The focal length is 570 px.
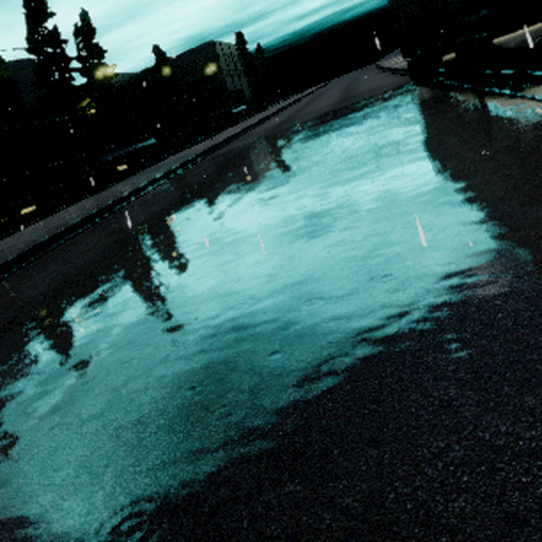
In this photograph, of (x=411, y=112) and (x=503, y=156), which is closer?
(x=503, y=156)

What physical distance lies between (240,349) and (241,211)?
5717mm

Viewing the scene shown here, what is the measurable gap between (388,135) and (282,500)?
1067cm

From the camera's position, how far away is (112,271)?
834 centimetres

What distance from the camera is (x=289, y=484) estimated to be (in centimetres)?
239

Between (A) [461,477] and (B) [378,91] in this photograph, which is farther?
(B) [378,91]

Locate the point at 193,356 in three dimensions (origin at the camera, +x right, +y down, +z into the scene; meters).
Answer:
(-0.58, 0.63, 4.09)

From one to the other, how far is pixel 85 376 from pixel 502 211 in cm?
368

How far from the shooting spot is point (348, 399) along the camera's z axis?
290cm

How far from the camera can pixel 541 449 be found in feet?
7.11

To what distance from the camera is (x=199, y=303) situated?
5.31 meters

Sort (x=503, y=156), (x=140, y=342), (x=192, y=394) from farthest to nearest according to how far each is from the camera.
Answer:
(x=503, y=156) → (x=140, y=342) → (x=192, y=394)

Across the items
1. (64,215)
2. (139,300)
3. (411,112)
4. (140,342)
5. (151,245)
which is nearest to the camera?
(140,342)

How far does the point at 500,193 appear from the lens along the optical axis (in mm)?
5443

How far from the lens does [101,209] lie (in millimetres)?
17632

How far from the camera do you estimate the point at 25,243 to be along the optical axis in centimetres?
1540

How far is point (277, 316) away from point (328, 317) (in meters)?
0.50

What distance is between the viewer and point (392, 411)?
2677 mm

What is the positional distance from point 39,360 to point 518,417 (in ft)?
14.3

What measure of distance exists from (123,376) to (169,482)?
1.65 meters

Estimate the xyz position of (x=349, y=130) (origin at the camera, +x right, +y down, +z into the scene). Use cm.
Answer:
(205, -381, 1598)

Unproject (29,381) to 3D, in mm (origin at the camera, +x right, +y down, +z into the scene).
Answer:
(-2152, 983, 4778)

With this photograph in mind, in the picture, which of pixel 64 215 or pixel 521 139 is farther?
pixel 64 215
